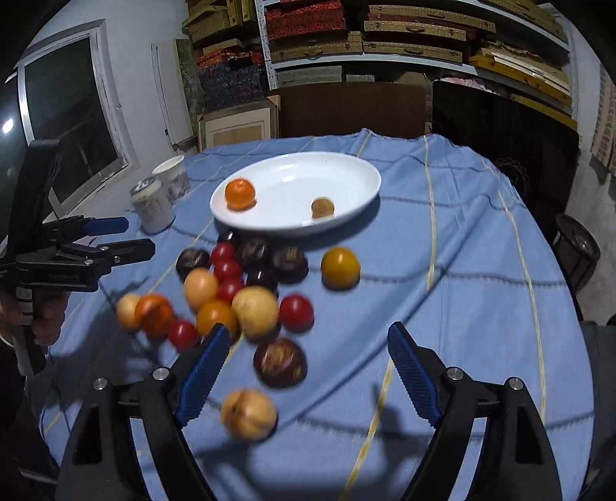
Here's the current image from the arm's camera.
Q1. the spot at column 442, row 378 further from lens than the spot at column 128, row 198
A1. No

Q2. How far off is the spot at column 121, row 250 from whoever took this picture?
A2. 14 cm

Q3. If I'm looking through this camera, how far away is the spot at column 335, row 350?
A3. 18 cm

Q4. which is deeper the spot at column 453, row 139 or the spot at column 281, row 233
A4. The spot at column 453, row 139

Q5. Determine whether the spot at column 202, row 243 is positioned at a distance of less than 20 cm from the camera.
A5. No

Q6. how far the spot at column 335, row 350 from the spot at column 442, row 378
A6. 12 cm

